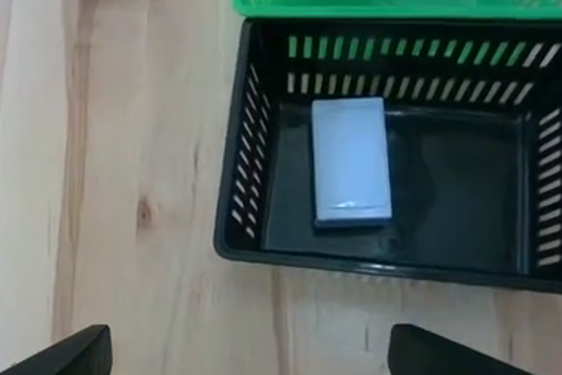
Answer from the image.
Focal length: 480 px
1. If you counted objects on each side of the photo's vertical midline, which side's count, right or left, would include the black basket at (509, 94)?
right
2. Suppose the image were accidentally flipped top-to-bottom. On which side of centre would the black basket at (509, 94) then be, left or right?
right
